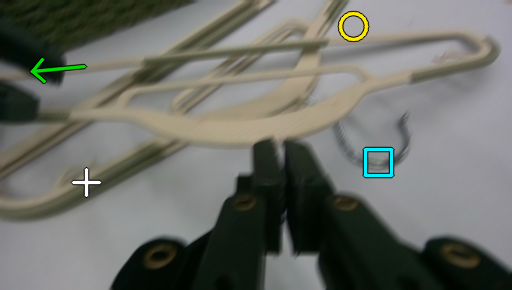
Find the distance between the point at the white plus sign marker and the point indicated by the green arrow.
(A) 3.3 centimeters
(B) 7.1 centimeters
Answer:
B
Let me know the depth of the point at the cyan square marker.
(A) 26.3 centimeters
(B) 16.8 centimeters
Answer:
B
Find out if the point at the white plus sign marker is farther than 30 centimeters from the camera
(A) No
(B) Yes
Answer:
A
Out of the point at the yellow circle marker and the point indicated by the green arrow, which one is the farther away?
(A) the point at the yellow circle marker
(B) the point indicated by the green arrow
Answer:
A
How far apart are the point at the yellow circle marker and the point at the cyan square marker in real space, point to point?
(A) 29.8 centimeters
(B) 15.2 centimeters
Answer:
B
